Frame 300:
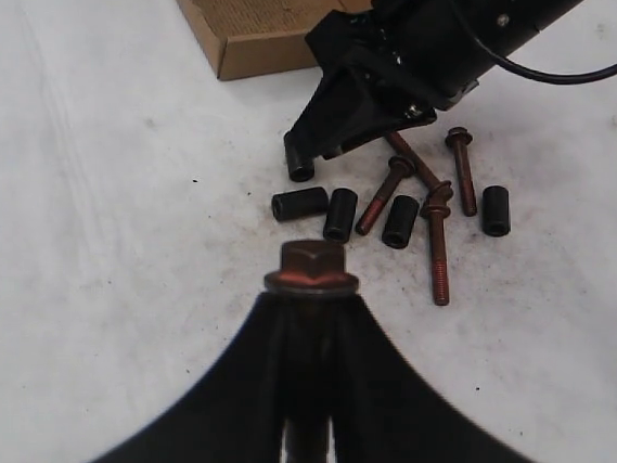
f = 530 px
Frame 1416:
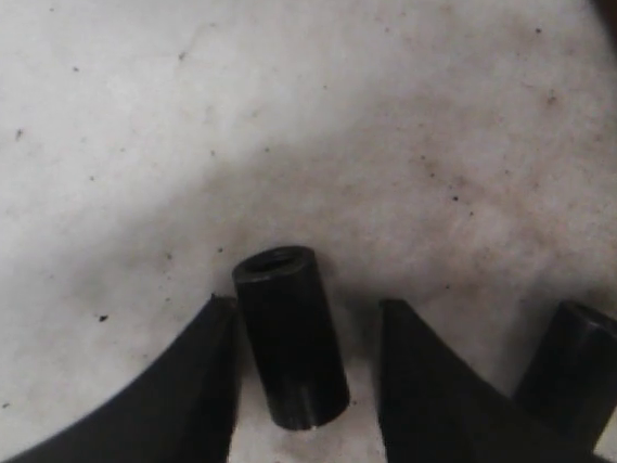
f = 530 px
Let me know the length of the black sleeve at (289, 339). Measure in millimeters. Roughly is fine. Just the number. 37
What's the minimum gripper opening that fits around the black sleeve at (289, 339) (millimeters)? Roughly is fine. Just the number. 17
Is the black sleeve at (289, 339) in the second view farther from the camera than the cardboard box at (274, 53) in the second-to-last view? No.
